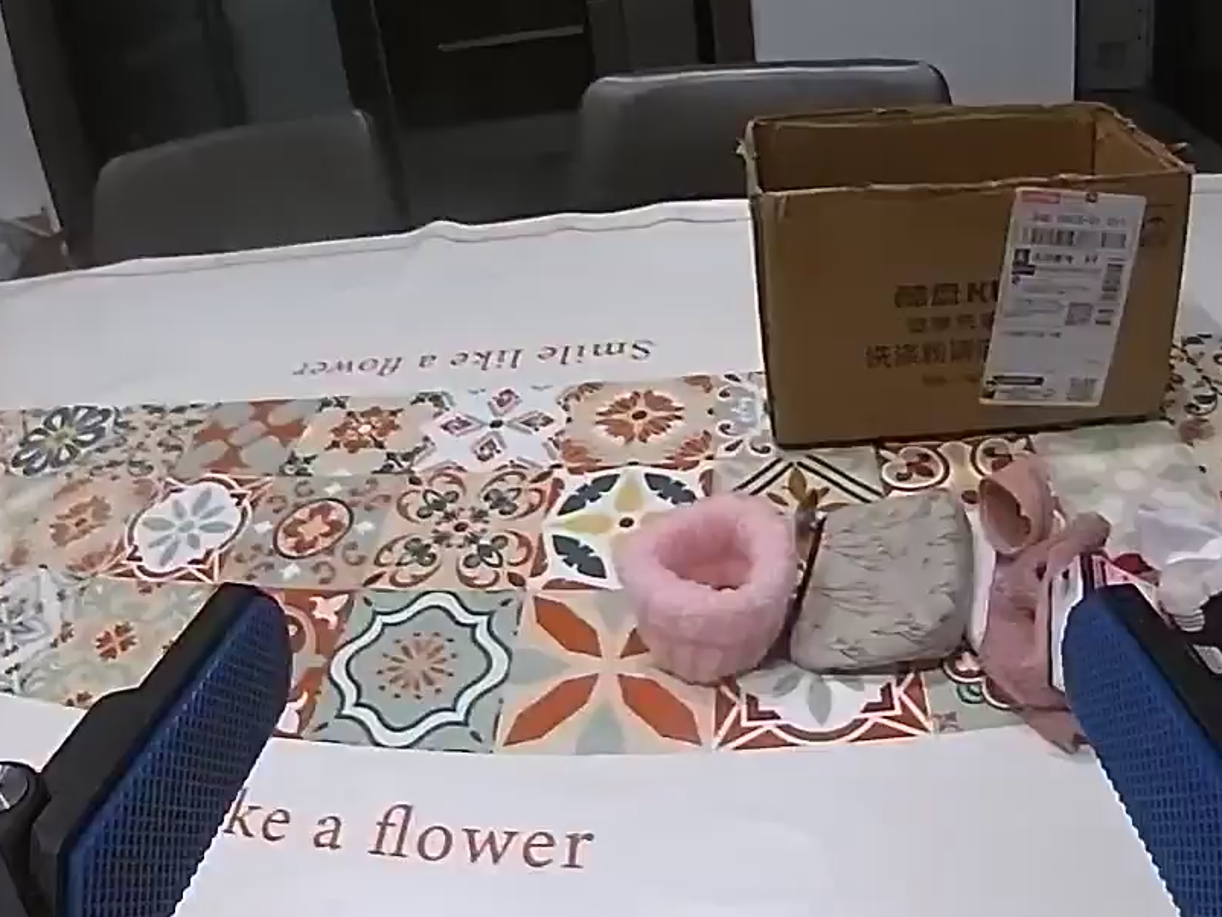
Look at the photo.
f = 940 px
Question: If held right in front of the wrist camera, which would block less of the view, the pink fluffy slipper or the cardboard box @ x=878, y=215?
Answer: the pink fluffy slipper

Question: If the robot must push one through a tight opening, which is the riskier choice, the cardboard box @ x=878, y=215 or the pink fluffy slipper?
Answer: the cardboard box

